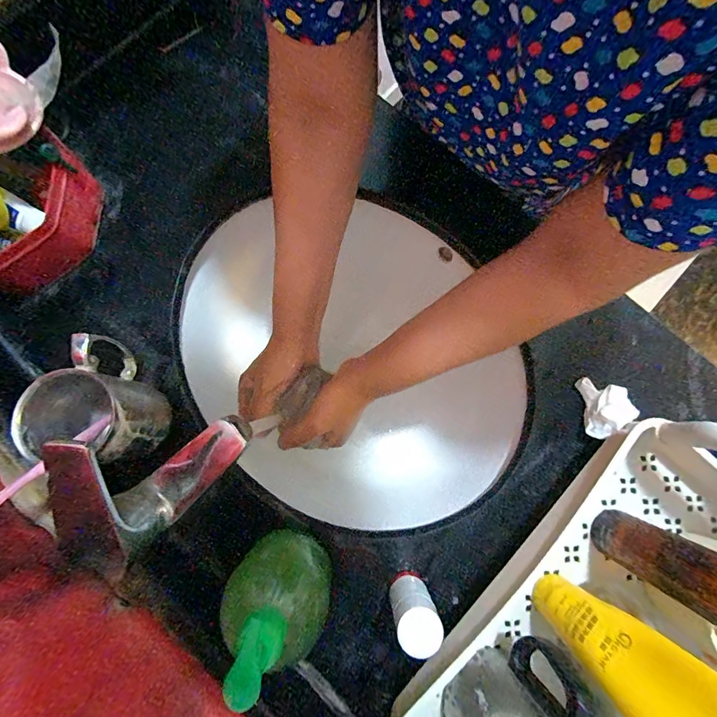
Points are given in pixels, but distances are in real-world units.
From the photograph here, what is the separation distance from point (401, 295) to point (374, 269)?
0.056m

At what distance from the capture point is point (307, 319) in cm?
39.6

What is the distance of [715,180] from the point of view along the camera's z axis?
0.600ft

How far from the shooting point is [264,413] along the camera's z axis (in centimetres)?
38.4

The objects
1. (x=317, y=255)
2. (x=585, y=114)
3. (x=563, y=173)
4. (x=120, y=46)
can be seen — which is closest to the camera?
(x=585, y=114)

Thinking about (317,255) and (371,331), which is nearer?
(317,255)

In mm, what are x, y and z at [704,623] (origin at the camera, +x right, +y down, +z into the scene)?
(250, 192, 272)

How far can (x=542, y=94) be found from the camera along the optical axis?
8.88 inches

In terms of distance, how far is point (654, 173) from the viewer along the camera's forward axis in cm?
20.1

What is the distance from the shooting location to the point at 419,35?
24.5 cm

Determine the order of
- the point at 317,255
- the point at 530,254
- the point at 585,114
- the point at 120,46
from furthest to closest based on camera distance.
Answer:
1. the point at 120,46
2. the point at 317,255
3. the point at 530,254
4. the point at 585,114

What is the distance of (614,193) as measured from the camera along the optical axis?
0.747ft

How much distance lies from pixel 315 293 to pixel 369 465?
0.840 ft

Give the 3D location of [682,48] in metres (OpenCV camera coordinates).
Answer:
(0.139, -0.133, 0.162)

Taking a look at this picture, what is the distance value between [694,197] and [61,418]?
47.6 cm

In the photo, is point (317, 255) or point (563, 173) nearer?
point (563, 173)

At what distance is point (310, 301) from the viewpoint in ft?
1.271

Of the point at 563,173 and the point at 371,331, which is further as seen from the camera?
the point at 371,331

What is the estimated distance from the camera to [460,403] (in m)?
0.493

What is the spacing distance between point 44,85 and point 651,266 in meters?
0.523

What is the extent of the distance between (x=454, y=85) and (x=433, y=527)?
1.260 feet

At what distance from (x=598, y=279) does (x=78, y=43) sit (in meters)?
0.585

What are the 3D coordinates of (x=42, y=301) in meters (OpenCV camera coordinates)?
(-0.344, -0.062, 0.409)
